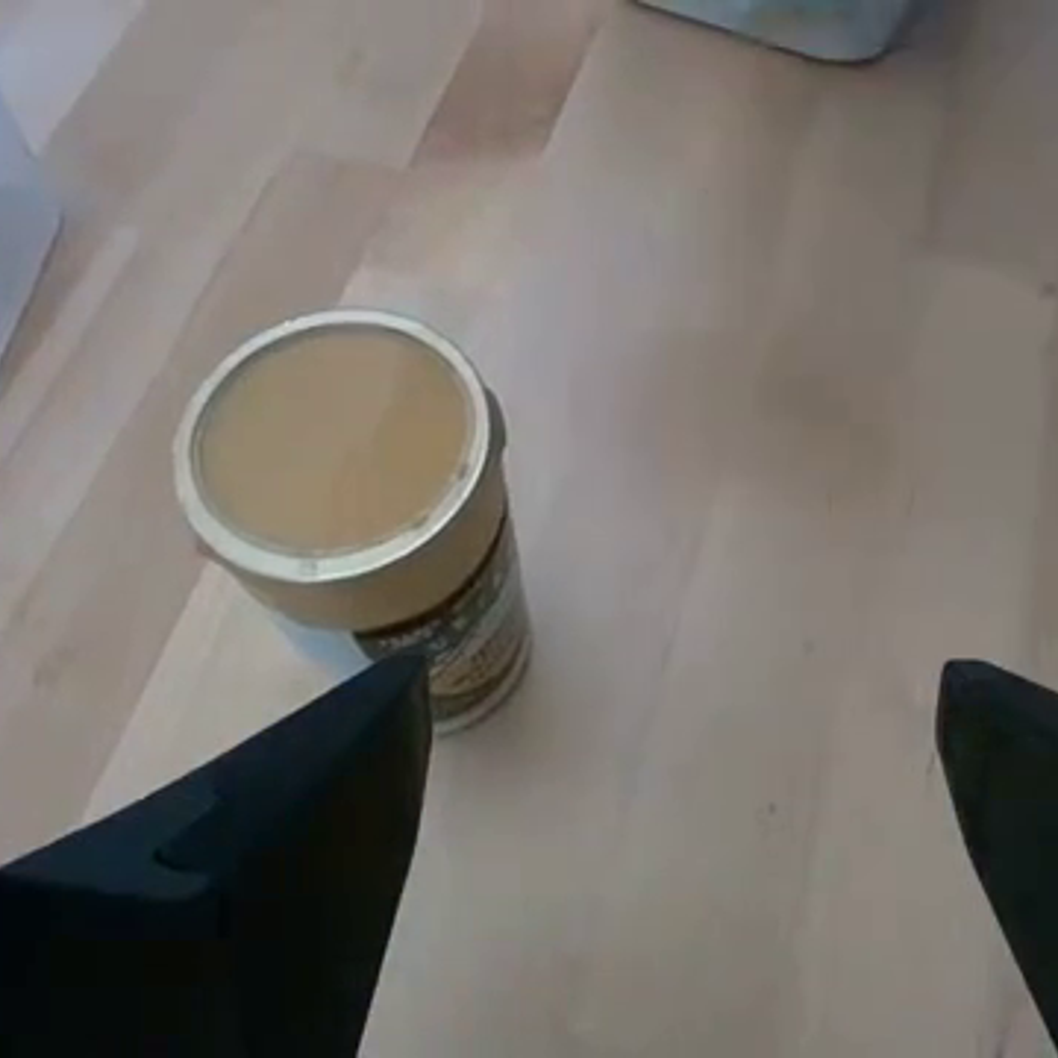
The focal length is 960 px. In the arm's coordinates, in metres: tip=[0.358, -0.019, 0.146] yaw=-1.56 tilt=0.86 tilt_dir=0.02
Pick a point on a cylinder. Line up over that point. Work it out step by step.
Cylinder: at (348, 506)
Where the gripper would land: (629, 901)
Gap right in the picture: about -0.050 m
Gap up in the picture: about 0.052 m
Picture right, in the arm's axes = (cos(yaw), sin(yaw)) = (cos(-1.56), sin(-1.56)) = (0.011, -1.000)
Picture up, in the arm's axes = (-sin(yaw), cos(yaw)) = (1.000, 0.011)
Move = gap right * picture right + gap up * picture up = -0.050 * (0.011, -1.000) + 0.052 * (1.000, 0.011) = (0.051, 0.051) m
New position = tip + move = (0.358, -0.019) + (0.051, 0.051) = (0.409, 0.032) m
Distance to move = sqrt(0.051^2 + 0.051^2) = 0.072 m
Lined up before the move (within 0.02 m)? 0.072 >= 0.02, so no
